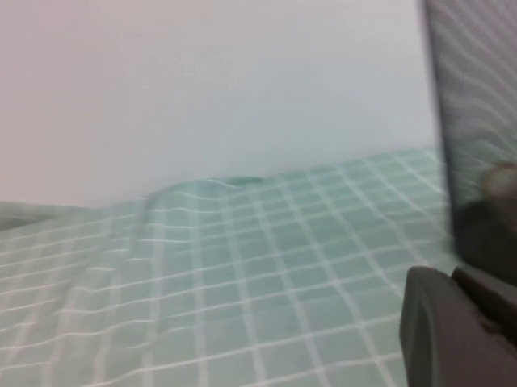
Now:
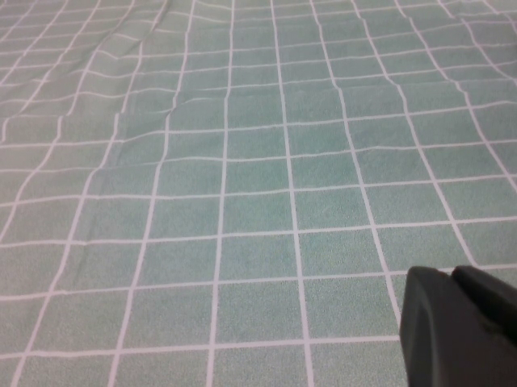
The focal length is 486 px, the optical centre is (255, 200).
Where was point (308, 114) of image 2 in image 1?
[271, 331]
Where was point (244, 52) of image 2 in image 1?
[208, 272]
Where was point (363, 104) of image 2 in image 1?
[318, 315]
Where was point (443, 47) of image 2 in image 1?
[378, 248]
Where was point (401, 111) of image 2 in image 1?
[352, 319]
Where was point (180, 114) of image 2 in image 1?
[155, 346]
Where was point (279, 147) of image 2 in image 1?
[249, 371]
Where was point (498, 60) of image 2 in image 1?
[426, 255]
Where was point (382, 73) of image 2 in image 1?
[330, 280]
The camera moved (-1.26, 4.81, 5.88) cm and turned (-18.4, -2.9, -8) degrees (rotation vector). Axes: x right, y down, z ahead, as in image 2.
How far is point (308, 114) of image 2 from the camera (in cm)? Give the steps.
In image 1: (271, 331)
Lens distortion: small
Without the rotation = (271, 331) rotated by (18.4, 2.9, 8) degrees = (288, 175)
Shift in y = 175 - 114 = 61 px
Pixels from centre = 175 - 200 = -25 px
Depth = (focal length * move down - pixels from centre * move ahead) / shift = (486 * 4.81 - (-25) * 5.88) / 61 = (2337.66 - (-147)) / 61 = 2484.66 / 61 = 40.7 cm
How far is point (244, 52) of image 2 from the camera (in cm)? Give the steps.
In image 1: (208, 272)
Lens distortion: small
Without the rotation = (208, 272) rotated by (18.4, 2.9, 8) degrees = (234, 109)
Shift in y = 109 - 52 = 57 px
Pixels from centre = 109 - 200 = -91 px
Depth = (focal length * move down - pixels from centre * move ahead) / shift = (486 * 4.81 - (-91) * 5.88) / 57 = (2337.66 - (-535.08)) / 57 = 2872.74 / 57 = 50.4 cm
